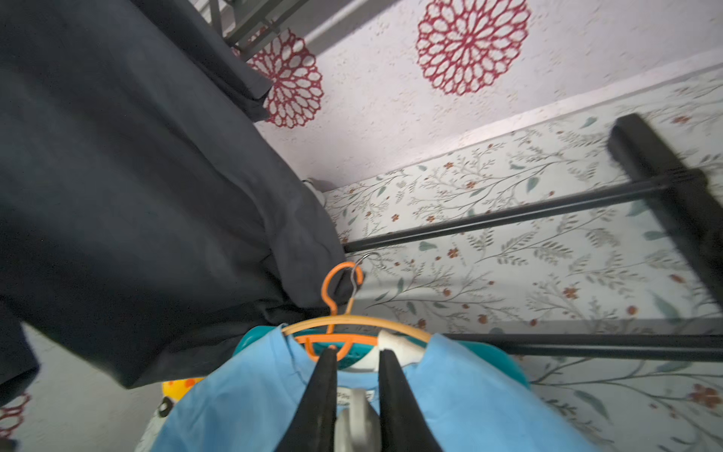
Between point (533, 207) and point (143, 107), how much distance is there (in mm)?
529

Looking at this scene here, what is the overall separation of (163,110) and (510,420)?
18.02 inches

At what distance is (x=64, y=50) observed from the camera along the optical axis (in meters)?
0.257

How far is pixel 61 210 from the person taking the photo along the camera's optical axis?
0.253m

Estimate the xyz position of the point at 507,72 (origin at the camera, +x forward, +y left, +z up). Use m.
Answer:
(0.439, -0.259, 0.241)

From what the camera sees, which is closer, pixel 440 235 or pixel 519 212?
pixel 519 212

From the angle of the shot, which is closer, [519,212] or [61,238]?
[61,238]

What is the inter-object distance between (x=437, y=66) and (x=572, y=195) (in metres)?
0.294

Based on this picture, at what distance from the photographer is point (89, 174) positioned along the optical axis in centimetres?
25.6

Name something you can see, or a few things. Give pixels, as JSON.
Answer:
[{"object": "orange hanger", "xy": [354, 340]}]

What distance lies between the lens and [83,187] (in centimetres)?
25.7

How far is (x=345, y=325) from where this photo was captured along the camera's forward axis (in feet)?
0.893

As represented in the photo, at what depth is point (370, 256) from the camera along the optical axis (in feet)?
1.544

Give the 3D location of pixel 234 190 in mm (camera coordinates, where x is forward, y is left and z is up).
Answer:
(392, 193, 45)

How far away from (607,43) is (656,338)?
41.1 cm

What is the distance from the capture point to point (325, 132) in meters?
0.598

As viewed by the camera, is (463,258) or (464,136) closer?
(463,258)

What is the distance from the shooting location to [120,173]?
0.269m
